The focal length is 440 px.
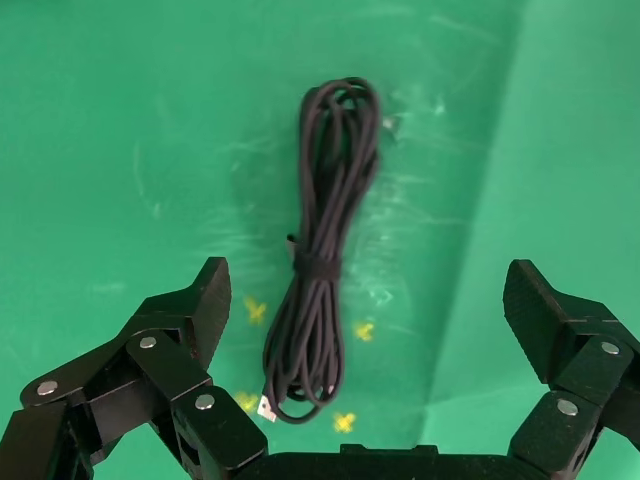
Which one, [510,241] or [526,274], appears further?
[510,241]

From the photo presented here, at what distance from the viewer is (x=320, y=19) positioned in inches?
8.45

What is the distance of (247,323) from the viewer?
0.819 ft

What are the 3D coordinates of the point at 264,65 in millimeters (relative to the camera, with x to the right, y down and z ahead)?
(-27, -87, 220)

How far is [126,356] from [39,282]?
0.584 ft

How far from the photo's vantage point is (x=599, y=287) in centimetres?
23.5

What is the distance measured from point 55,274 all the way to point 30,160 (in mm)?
62

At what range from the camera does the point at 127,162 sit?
0.232 m

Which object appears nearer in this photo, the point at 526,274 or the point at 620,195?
the point at 526,274

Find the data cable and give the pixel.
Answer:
[319,270]

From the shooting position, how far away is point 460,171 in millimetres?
223

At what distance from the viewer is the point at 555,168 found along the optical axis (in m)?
0.221

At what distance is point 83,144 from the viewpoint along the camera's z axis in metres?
0.231

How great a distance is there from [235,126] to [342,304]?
11.1 cm

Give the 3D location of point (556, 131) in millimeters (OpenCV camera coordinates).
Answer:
(122, -56, 218)

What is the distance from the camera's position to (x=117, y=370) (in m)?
0.105

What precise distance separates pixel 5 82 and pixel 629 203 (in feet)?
1.085
